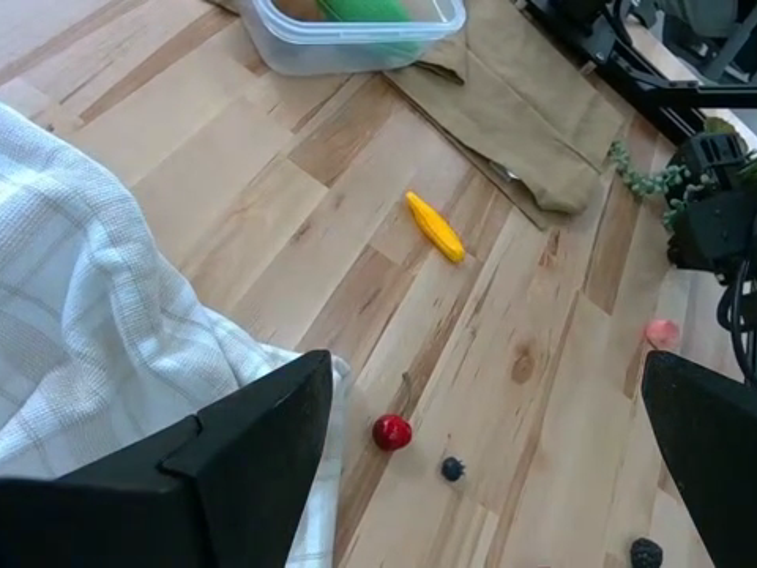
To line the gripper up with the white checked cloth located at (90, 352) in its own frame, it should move 17.4 cm to the left and 5.0 cm down.
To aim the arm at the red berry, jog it 4.7 cm to the left and 13.1 cm down.
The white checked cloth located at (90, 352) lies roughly 21.2 cm from the fingertips.
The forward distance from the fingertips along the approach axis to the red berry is 16.7 cm.
